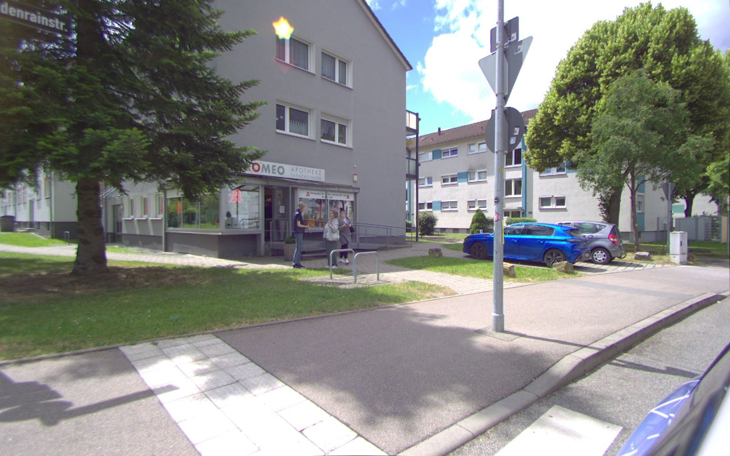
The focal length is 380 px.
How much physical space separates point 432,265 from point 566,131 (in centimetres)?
1861

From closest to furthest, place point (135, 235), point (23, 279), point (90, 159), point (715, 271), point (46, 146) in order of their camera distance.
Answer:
1. point (46, 146)
2. point (90, 159)
3. point (23, 279)
4. point (715, 271)
5. point (135, 235)

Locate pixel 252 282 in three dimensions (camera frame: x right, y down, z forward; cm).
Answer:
(-227, 118, 794)

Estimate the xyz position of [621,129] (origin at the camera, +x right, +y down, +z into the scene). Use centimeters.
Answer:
(1175, -410, 1699)

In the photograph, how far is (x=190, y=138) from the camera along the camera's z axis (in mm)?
8947

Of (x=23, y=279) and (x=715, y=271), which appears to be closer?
(x=23, y=279)

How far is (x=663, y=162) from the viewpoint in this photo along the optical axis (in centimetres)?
1646

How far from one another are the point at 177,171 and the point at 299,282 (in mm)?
3540

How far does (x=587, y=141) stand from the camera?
70.1 ft

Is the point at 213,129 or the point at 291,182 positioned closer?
the point at 213,129

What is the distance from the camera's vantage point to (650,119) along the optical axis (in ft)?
56.1

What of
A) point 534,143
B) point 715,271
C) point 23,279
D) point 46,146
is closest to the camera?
point 46,146

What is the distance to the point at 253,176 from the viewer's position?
46.0 feet

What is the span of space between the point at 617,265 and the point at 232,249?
13.7m

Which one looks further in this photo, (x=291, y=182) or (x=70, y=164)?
(x=291, y=182)

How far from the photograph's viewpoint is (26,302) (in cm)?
563

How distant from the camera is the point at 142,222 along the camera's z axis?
1786 cm

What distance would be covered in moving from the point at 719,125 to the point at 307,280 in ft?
74.0

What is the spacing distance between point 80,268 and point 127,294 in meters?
2.97

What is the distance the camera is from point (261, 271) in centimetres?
962

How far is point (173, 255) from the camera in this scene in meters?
13.7

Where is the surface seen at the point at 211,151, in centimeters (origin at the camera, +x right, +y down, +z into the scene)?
(-328, -152, 833)

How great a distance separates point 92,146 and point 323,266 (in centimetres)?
626
